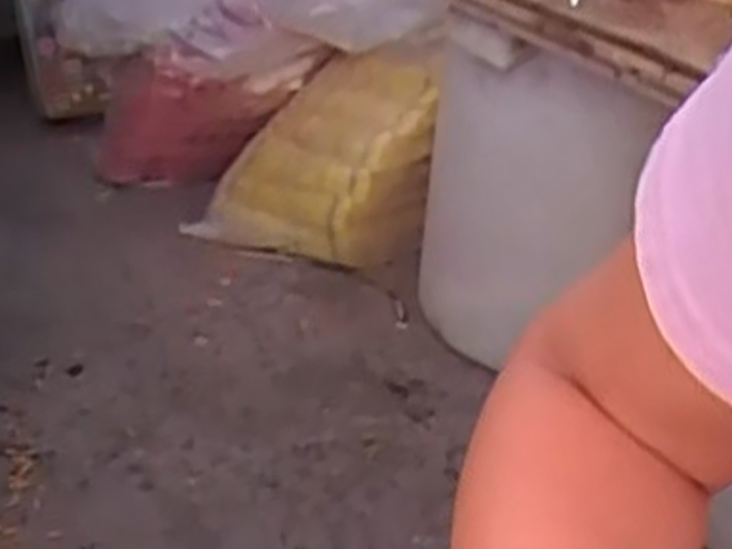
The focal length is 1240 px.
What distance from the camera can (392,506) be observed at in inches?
49.23

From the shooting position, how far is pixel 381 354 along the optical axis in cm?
146.8

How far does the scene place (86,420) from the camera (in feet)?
4.282

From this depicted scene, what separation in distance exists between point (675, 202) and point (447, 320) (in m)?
1.159

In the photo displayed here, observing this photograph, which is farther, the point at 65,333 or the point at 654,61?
the point at 65,333

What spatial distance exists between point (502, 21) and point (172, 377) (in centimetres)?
52.6

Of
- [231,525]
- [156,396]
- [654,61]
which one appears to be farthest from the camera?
[156,396]

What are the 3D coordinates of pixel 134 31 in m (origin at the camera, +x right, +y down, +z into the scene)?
(-0.271, -0.284, 1.454)

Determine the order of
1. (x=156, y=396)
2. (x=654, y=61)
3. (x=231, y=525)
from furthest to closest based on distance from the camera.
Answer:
(x=156, y=396)
(x=231, y=525)
(x=654, y=61)

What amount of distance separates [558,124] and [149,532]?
0.582 meters

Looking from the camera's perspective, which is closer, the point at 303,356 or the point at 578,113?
the point at 578,113

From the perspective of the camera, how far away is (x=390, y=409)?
4.551 ft

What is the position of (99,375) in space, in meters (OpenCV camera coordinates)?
(-0.295, 0.111, 1.356)

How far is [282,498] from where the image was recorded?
124.6 cm

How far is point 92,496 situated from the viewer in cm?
121.7

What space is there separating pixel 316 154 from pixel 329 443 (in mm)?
384

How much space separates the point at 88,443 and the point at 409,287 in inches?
18.73

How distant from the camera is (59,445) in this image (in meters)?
1.264

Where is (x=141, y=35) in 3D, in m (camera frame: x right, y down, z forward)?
(-0.264, -0.281, 1.462)

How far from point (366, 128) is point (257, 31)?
0.172m

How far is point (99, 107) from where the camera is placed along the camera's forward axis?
67.93 inches

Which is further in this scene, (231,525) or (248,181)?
(248,181)

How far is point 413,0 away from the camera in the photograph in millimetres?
1419
